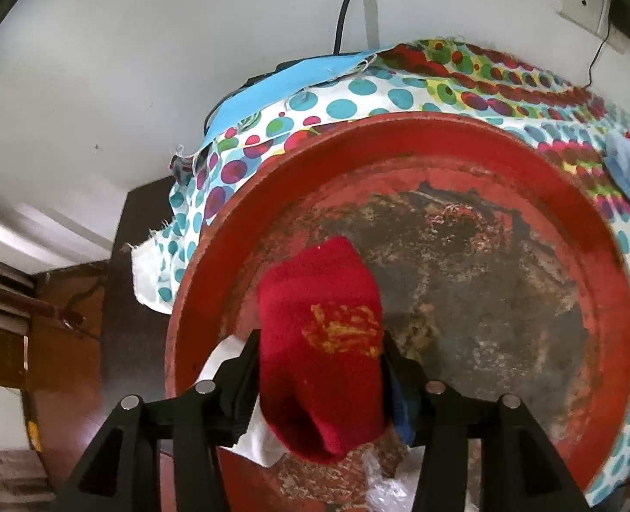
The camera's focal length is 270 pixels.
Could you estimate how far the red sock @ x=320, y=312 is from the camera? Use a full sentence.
In this image, the depth of the red sock @ x=320, y=312 is roughly 98 millimeters.
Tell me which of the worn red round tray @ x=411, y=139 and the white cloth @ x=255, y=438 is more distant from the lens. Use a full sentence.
Looking at the worn red round tray @ x=411, y=139 and the white cloth @ x=255, y=438, the one further back is the worn red round tray.
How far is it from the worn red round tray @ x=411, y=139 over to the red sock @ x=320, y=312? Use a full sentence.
In the real scene, the worn red round tray @ x=411, y=139 and the red sock @ x=320, y=312 are separated by 139 millimeters, point to point.
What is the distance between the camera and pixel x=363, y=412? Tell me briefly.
The photo places pixel x=363, y=412 at a depth of 81 millimeters.
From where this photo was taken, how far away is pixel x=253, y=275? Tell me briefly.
Measured from the camera, pixel x=253, y=275 is 172 millimeters away.
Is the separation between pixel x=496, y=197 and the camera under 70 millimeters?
nope
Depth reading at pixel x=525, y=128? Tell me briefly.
The camera depth at pixel x=525, y=128 is 172 millimeters.
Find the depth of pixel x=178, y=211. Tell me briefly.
Along the camera's viewing axis, pixel x=178, y=211 is 333 millimeters out.
